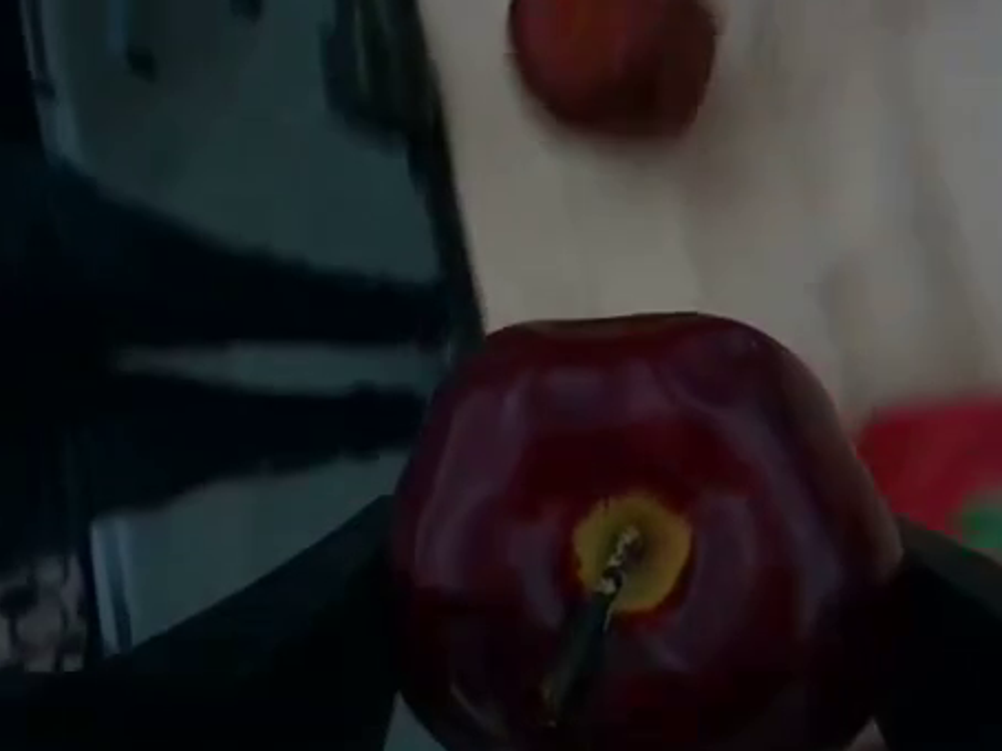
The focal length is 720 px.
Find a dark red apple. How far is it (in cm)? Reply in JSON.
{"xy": [627, 429], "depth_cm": 7.6}
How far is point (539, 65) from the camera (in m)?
0.242
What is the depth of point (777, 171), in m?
0.283
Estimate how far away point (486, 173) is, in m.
0.347
